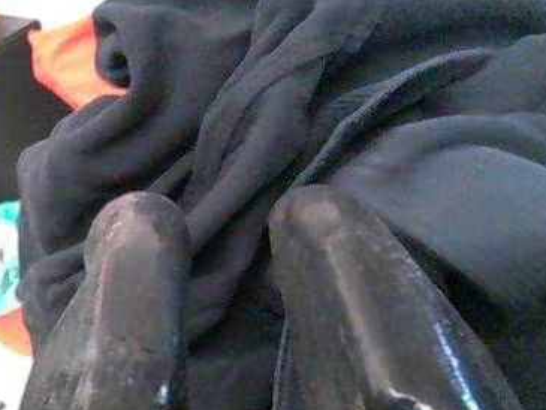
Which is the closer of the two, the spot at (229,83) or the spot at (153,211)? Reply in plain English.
Going with the spot at (153,211).
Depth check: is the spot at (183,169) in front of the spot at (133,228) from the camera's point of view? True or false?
false
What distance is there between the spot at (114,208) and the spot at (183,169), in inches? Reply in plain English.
About 4.2 inches, straight-line.
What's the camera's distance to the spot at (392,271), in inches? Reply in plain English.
I'd estimate 2.7 inches.
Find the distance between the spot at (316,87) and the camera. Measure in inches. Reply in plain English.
It's 7.0 inches away.
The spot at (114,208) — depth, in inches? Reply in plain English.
3.4 inches, roughly.
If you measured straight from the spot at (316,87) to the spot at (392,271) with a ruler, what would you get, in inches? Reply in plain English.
I get 4.5 inches.
